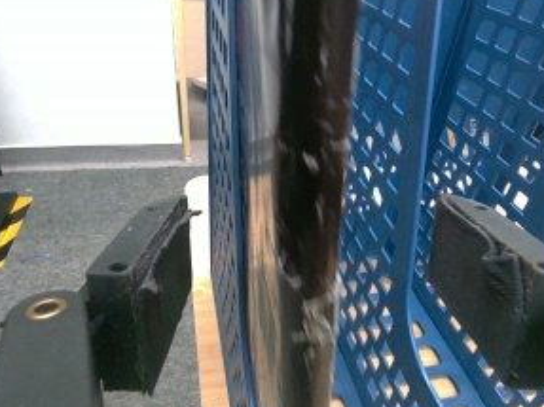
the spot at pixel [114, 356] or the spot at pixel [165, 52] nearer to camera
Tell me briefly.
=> Looks like the spot at pixel [114, 356].
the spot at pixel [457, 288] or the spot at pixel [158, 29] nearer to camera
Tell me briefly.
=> Looks like the spot at pixel [457, 288].
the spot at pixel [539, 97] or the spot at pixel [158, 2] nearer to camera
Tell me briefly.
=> Looks like the spot at pixel [539, 97].
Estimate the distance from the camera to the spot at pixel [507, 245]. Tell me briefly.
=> The spot at pixel [507, 245] sits about 76 mm away.
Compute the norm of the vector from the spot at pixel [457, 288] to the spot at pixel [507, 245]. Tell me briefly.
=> About 18 mm, straight-line.
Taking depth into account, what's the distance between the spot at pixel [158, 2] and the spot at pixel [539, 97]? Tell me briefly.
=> Around 1281 mm, point to point.
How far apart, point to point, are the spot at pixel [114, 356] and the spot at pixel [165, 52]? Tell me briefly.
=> 1431 mm
